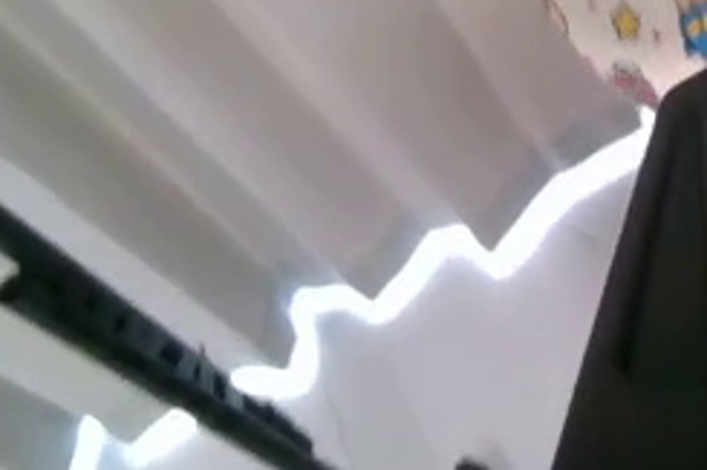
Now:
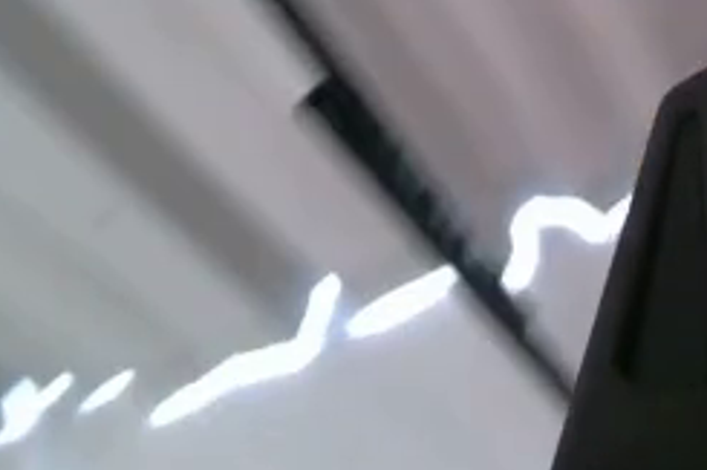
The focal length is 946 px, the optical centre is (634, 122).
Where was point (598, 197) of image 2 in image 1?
[365, 283]
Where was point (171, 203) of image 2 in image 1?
out of view
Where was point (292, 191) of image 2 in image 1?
[25, 341]
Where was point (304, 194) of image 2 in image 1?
[39, 342]
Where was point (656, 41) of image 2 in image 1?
[397, 118]
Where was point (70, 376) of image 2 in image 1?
out of view
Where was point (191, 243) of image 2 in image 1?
out of view
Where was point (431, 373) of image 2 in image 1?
out of view
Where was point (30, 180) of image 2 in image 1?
out of view
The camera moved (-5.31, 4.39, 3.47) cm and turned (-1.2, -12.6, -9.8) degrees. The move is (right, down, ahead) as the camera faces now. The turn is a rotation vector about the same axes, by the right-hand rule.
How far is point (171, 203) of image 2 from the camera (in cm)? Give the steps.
Match in image 1: out of view, so can't triangulate
Depth by eye ≈ 125.4 cm
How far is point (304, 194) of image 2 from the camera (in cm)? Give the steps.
Match in image 1: (39, 342)
Lens distortion: small
Without the rotation = (39, 342) rotated by (1.2, 12.6, 9.8) degrees = (275, 223)
Disparity in x = 275 − 304 = -29 px
Pixels from centre = 275 − 634 = -359 px
Depth = (focal length × move right − pixels from centre × move ahead) / disparity = (946 × (-5.31) − (-359) × 3.47) / (-29) = (-5023.26 − (-1245.73)) / (-29) = -3777.53 / (-29) = 130.3 cm
